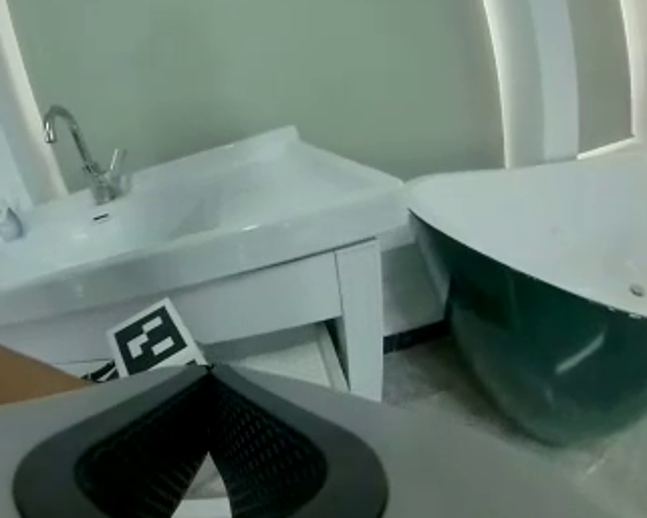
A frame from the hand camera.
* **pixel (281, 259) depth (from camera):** 319 mm
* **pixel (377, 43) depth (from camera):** 817 mm
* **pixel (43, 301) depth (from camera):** 257 mm
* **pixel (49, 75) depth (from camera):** 558 mm
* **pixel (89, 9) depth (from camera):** 518 mm
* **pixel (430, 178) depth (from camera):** 809 mm
